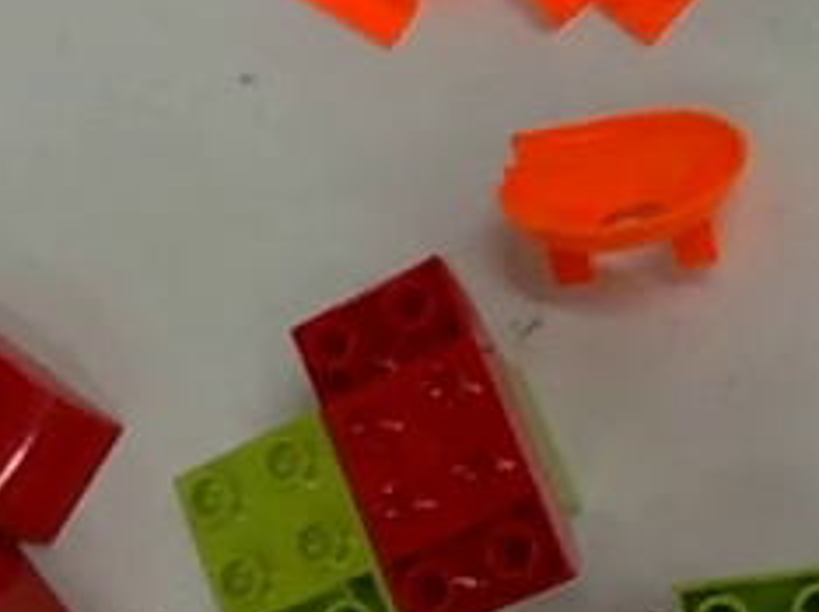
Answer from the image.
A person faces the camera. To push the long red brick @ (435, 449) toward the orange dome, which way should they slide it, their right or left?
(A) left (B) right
(A) left
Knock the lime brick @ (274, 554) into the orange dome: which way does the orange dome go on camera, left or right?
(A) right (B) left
(A) right
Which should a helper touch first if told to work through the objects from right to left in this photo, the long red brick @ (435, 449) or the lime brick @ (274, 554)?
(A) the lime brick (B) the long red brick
(B) the long red brick
